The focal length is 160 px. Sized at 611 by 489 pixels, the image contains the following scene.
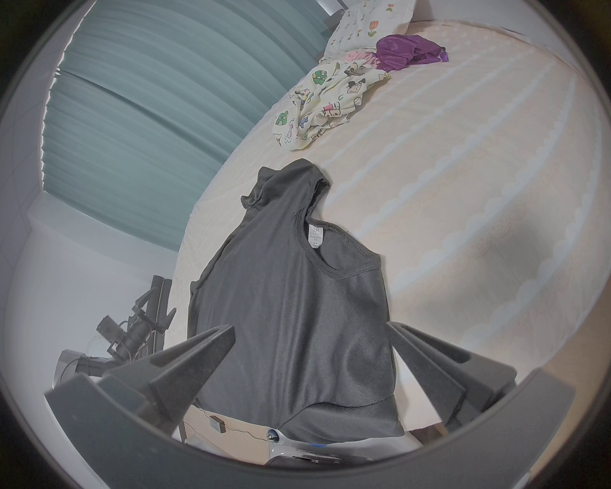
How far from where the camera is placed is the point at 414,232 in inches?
5.84

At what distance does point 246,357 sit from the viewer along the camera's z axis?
234 mm

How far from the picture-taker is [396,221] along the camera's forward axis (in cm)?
16.5

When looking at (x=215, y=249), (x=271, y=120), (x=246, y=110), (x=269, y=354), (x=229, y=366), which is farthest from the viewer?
(x=246, y=110)

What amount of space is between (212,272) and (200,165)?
4.898 feet

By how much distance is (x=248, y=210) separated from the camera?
0.39 m

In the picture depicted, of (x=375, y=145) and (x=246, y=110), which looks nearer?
(x=375, y=145)

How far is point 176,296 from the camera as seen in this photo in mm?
721

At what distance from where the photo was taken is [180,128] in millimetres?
1042

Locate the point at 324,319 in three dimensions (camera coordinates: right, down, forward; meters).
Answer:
(0.023, 0.085, 0.177)

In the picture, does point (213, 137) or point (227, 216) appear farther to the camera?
point (213, 137)

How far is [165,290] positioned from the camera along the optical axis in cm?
182.7

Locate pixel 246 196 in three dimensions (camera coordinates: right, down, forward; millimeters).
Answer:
(-161, -132, 429)

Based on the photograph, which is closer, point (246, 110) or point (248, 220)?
point (248, 220)

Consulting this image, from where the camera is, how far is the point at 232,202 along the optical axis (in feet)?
1.81

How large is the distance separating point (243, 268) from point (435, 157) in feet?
1.21

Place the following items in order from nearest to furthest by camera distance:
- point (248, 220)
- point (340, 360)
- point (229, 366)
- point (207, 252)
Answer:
1. point (340, 360)
2. point (229, 366)
3. point (248, 220)
4. point (207, 252)

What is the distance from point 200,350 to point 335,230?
0.18m

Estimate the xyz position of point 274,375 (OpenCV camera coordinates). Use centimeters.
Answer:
(-4.0, 17.5, 18.4)

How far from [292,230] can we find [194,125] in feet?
5.30

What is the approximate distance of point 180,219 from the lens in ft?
5.95

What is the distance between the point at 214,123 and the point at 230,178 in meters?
0.93

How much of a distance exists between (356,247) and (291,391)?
0.625 feet
